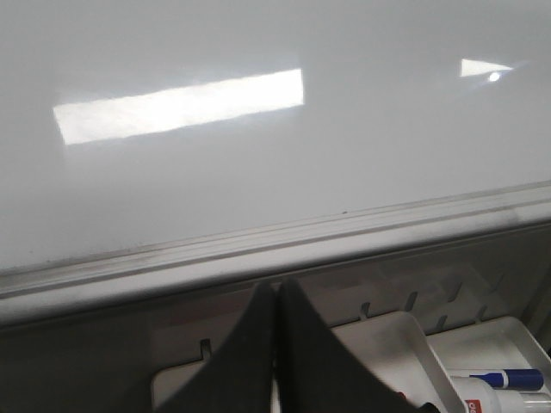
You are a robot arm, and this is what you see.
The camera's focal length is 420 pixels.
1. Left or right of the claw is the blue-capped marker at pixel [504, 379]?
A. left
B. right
B. right
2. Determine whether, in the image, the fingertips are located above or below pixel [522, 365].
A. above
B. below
A. above
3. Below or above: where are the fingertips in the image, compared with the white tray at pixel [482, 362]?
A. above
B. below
A. above
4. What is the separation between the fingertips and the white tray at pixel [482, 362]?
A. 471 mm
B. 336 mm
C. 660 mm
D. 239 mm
B. 336 mm
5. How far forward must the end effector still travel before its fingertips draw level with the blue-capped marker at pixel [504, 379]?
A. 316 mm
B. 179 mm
B. 179 mm
